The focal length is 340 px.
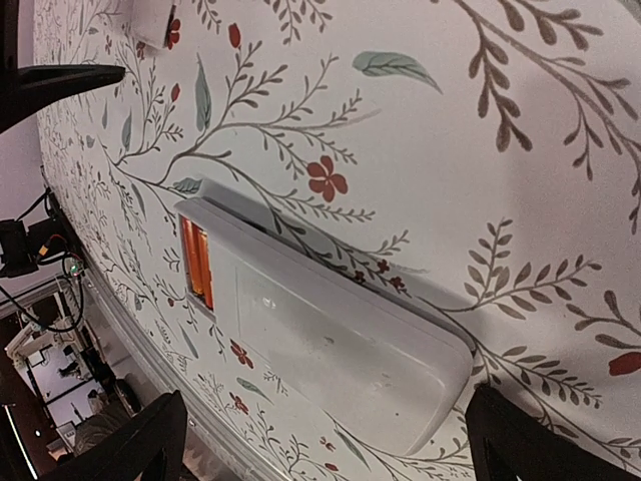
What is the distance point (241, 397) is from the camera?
208mm

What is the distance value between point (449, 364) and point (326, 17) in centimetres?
9.9

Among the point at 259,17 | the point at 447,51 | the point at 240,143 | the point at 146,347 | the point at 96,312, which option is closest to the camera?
the point at 447,51

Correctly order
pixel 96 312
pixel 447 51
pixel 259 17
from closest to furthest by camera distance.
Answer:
pixel 447 51, pixel 259 17, pixel 96 312

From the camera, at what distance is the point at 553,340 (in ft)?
0.240

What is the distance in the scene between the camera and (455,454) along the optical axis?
0.354ft

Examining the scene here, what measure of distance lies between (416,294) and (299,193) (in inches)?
1.91

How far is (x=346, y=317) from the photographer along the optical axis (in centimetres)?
9.2

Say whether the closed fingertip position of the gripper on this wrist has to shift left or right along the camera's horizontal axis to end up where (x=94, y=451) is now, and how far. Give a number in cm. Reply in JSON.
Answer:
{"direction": "left", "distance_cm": 5.4}

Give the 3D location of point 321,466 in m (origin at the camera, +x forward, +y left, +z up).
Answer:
(0.180, 0.001, -0.141)

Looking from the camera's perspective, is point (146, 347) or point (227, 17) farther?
point (146, 347)

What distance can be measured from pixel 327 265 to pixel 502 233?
59 millimetres

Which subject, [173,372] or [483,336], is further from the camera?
[173,372]

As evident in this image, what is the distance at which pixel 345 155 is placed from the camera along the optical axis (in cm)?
9.5

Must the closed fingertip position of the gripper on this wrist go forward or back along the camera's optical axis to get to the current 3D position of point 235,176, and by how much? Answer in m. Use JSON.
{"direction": "forward", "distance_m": 0.036}

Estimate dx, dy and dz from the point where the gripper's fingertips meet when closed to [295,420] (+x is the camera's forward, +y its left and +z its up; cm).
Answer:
(7.9, 1.6, -4.9)

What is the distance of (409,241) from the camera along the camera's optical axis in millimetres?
92

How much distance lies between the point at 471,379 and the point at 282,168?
0.091 metres

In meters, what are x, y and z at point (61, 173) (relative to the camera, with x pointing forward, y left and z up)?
(0.377, 0.366, 0.091)

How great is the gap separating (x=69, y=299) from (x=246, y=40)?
90.6 cm

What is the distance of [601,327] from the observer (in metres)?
0.063

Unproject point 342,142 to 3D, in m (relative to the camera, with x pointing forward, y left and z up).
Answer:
(0.094, -0.005, 0.027)

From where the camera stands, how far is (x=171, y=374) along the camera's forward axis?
307 mm

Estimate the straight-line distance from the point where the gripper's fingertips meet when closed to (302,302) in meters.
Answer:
0.035

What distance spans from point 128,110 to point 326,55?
149mm

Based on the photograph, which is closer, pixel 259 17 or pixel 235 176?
pixel 259 17

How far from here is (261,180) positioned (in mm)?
120
